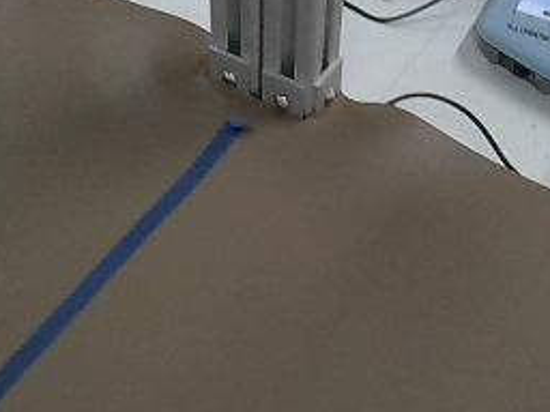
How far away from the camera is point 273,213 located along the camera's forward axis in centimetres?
48.1

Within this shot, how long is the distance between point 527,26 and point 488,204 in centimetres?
24.4

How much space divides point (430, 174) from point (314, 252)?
7.6cm

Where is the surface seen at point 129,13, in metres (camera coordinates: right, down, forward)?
(-0.084, -0.111, 0.574)

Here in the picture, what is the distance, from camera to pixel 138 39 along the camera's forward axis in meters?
0.559

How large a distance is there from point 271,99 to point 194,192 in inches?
2.68

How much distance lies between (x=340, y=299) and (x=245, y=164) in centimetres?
9.3

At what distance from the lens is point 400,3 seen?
739mm

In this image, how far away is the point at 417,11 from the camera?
0.734 meters

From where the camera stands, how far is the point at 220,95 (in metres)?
0.529

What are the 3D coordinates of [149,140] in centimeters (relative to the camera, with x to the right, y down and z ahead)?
(-6.5, -3.4, 51.2)

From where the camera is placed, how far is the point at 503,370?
427 mm

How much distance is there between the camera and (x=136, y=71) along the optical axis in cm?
54.3

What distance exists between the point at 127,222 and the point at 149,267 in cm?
2.9

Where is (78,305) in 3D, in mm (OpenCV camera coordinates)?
(-88, 45, 449)

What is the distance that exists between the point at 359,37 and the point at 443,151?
0.761 ft

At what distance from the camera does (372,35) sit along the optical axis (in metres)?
0.717

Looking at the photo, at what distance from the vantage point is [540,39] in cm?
67.3
